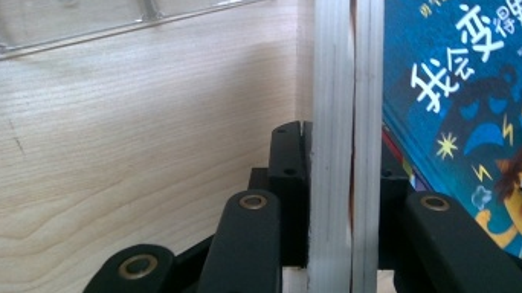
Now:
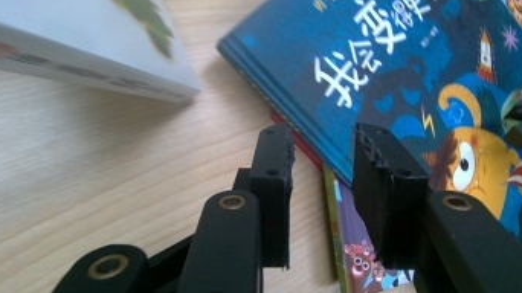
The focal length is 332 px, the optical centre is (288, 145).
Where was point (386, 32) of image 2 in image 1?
[485, 40]
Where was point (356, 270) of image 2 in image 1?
hidden
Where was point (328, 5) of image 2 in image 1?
[434, 11]
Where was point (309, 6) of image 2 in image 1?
[415, 12]
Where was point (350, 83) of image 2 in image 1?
[441, 89]
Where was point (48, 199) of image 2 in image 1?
[183, 164]
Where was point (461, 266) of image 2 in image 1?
on the gripper
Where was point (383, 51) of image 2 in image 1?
[478, 59]
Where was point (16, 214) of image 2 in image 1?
[161, 173]
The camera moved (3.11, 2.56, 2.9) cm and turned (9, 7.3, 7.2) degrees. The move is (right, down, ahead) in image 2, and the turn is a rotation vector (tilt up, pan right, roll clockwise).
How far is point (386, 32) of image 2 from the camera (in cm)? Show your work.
Match in image 1: (485, 40)
Lens distortion: small
Without the rotation = (485, 40) rotated by (-9, -7.3, -7.2) degrees = (415, 81)
Disparity in y = 81 - 32 = 49 px
Pixels from centre = 81 - 145 = -64 px
Depth = (focal length × move down - pixels from centre × move ahead) / disparity = (332 × 2.56 - (-64) × 2.9) / 49 = (849.92 - (-185.6)) / 49 = 1035.52 / 49 = 21.1 cm
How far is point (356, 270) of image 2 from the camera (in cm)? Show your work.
Match in image 1: hidden, so can't triangulate
Depth ≈ 19.3 cm
